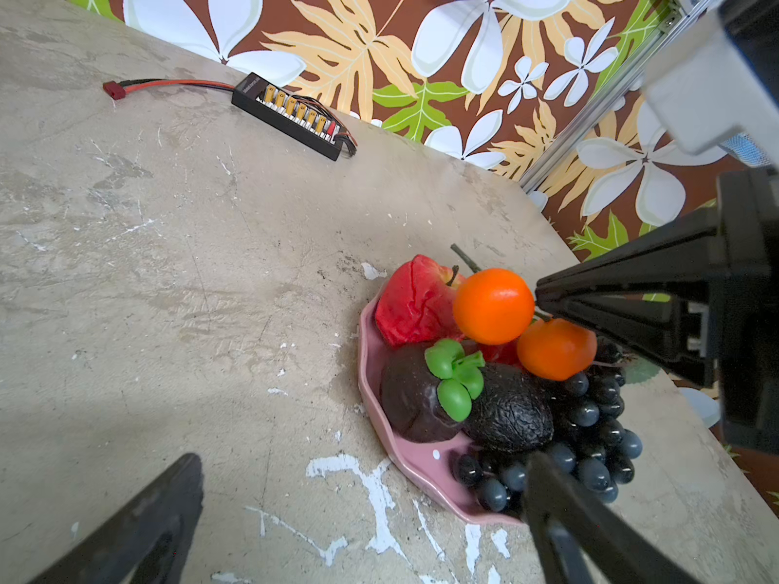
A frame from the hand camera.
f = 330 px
hmm, the pink scalloped bowl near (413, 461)... left of my hand or right? right
hmm, the black connector board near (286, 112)... left of my hand or right? left
hmm, the dark purple fruit near (491, 491)... left of my hand or right? right
Tell me the up/down offset of the black connector board relative to the end effector's line of sight in the wrist image. up: 0.087 m
In the direction the gripper is pointing, how far off is the pink scalloped bowl? 0.085 m
How far does the TCP still need to travel forward to reach the level of the black connector board? 0.400 m
0.1 m forward along the gripper axis — would that still leave it short of the dark purple fruit near (491, 491)? Reply YES or NO. NO
up/down in my cam frame to face the dark purple fruit near (491, 491) down
